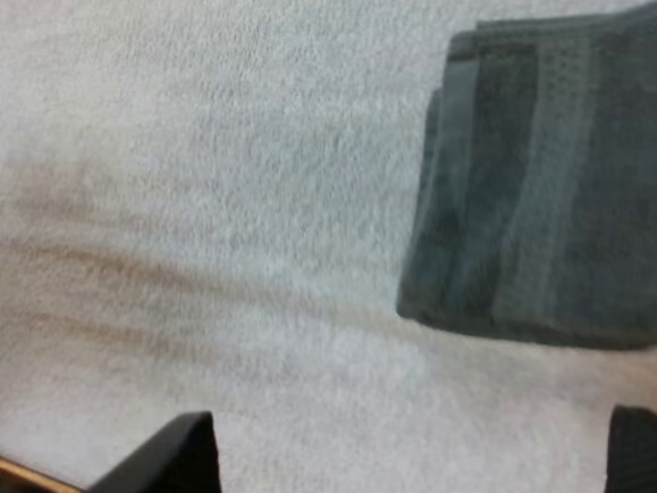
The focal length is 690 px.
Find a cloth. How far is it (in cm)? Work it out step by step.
Position in the image: (571, 222)
Opposite edges: (562, 21), (562, 343)
Span in pixels = 343 - 21 = 322 px
Real span ≈ 13.8 cm
Depth = focal length × real span / span in pixels = 690 × 13.8 / 322 = 29.6 cm
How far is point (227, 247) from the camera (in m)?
0.385
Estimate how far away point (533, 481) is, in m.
0.287
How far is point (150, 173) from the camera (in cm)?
42.4
